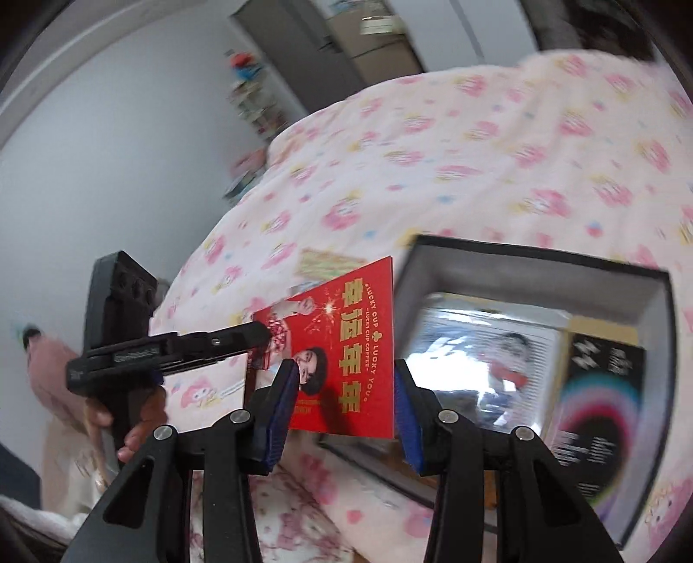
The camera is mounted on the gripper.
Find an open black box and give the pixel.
(520, 256)
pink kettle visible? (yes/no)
no
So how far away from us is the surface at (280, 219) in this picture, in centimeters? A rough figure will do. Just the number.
68
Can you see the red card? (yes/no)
yes
